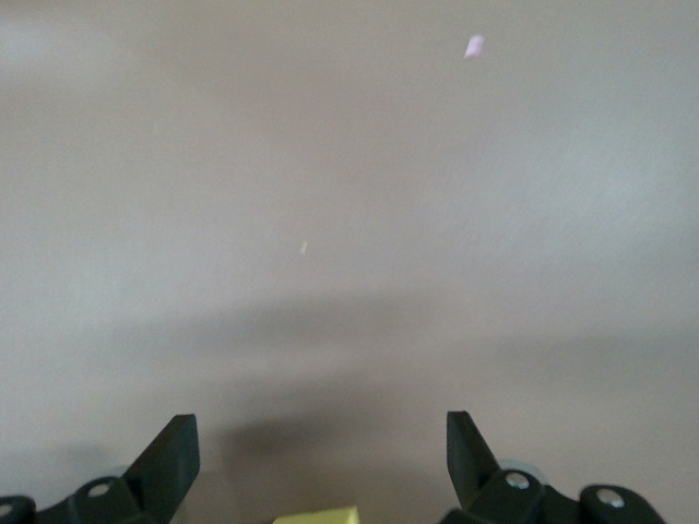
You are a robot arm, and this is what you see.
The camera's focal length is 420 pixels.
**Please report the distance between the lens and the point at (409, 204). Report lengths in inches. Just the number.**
12.0

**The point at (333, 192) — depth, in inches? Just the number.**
12.3

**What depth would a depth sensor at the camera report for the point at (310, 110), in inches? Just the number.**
12.4

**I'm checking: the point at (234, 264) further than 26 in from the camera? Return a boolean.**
False

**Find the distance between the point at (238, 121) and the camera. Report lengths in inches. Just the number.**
12.8

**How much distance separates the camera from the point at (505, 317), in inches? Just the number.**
11.6

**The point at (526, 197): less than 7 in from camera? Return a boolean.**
False

